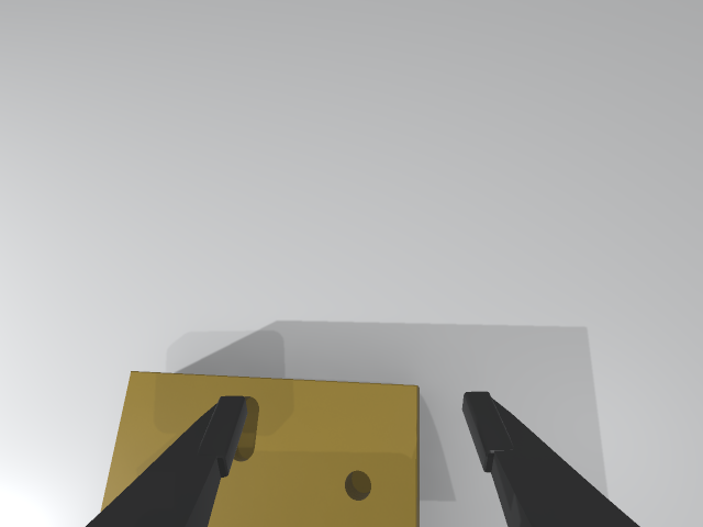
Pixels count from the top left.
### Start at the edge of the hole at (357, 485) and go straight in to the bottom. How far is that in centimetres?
Approx. 1.6 centimetres.

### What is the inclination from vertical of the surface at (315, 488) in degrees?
Approx. 90 degrees.

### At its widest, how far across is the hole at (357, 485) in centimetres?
Approx. 1.1 centimetres.

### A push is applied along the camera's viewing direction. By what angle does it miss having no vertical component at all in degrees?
Approx. 68 degrees.

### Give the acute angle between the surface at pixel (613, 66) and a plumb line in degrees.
Approx. 90 degrees.

